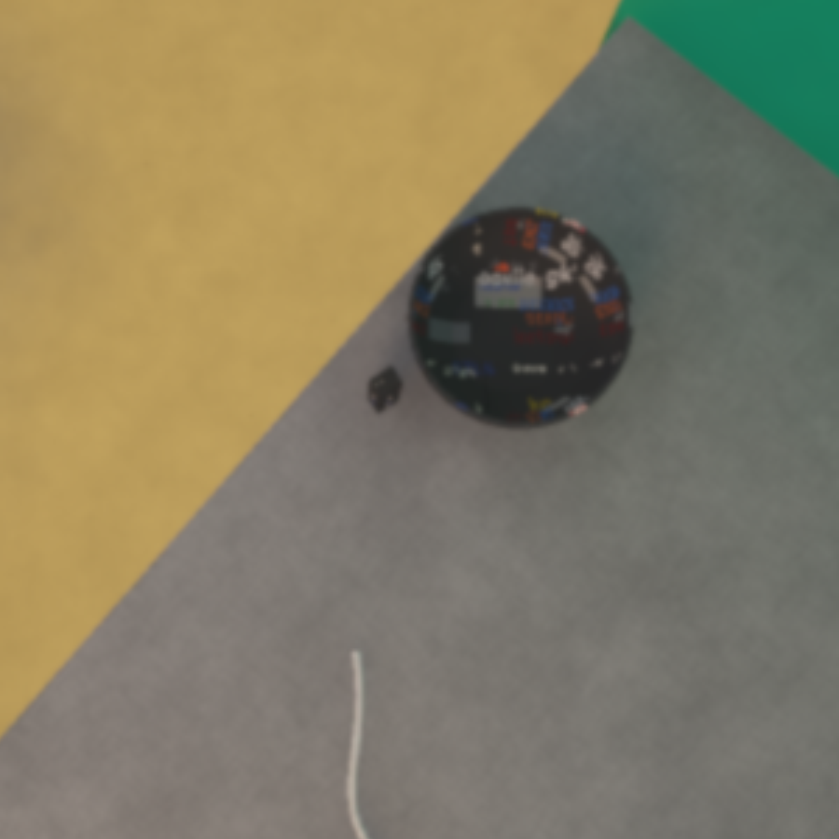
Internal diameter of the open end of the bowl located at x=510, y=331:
13.2 centimetres
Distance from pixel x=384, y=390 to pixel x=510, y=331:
11.6 centimetres
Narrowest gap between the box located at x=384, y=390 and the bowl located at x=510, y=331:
1.6 centimetres
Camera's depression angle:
80 degrees
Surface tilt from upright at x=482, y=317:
90 degrees
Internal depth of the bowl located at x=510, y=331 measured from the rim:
4.8 centimetres
